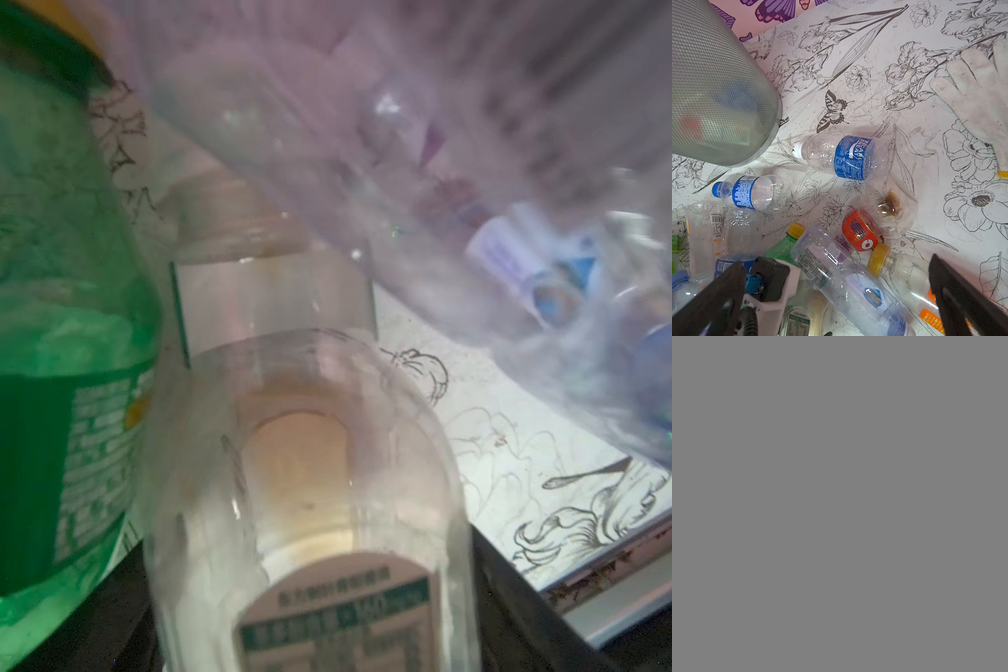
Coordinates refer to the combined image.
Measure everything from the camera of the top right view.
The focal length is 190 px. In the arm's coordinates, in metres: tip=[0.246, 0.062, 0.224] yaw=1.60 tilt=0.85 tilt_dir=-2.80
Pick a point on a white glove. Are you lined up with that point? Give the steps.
White glove: pixel (1003, 102)
Spot straight below the gripper: (880, 249)
Offset right in the picture: about 0.194 m
Offset up in the picture: about 0.200 m
Picture right, in the arm's axes = (cos(yaw), sin(yaw)) = (cos(1.60), sin(1.60)) = (-0.029, 1.000)
Picture up, in the arm's axes = (-sin(yaw), cos(yaw)) = (-1.000, -0.029)
Move = offset right * picture right + offset up * picture up = 0.194 * (-0.029, 1.000) + 0.200 * (-1.000, -0.029) = (-0.206, 0.188) m
New position = tip + move = (0.246, 0.062) + (-0.206, 0.188) = (0.040, 0.250) m
Length of the move = sqrt((-0.206)^2 + 0.188^2) = 0.279 m
Lined up (within 0.02 m)? 0.279 >= 0.02, so no
